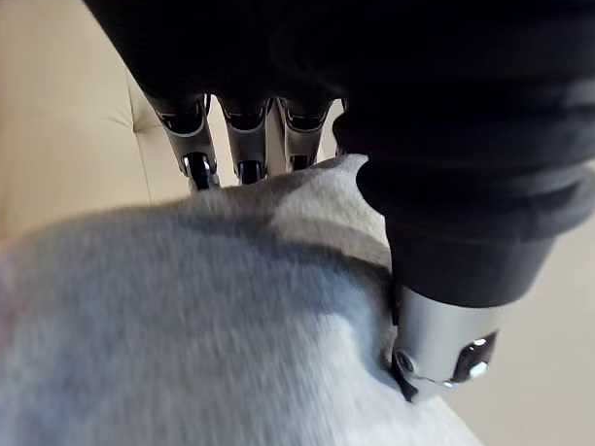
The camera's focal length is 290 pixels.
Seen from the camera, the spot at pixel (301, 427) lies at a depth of 76 mm.
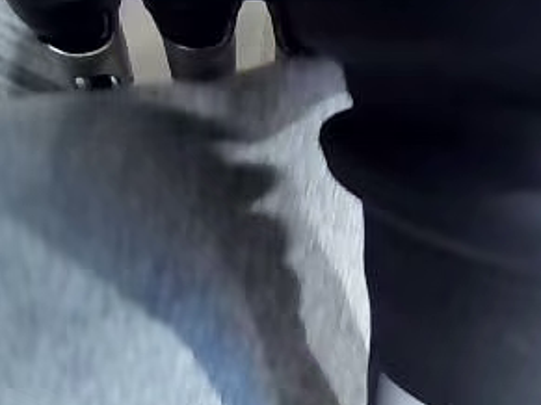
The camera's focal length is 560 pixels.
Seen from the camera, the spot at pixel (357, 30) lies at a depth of 65 mm.
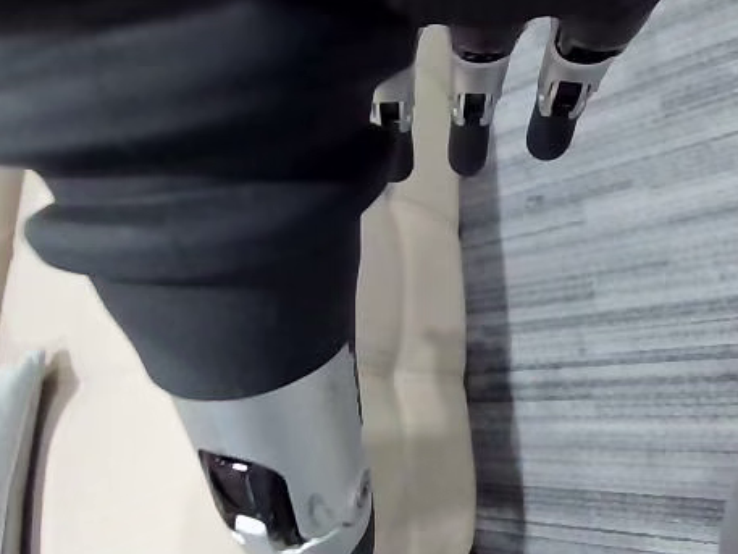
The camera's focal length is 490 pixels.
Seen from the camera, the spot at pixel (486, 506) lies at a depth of 644 mm.
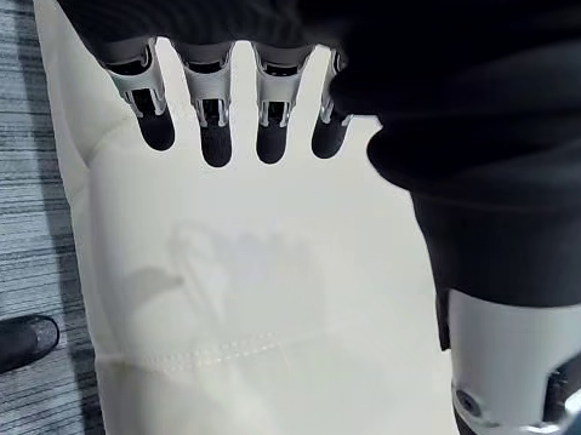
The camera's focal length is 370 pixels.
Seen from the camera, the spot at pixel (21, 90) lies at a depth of 591 mm.
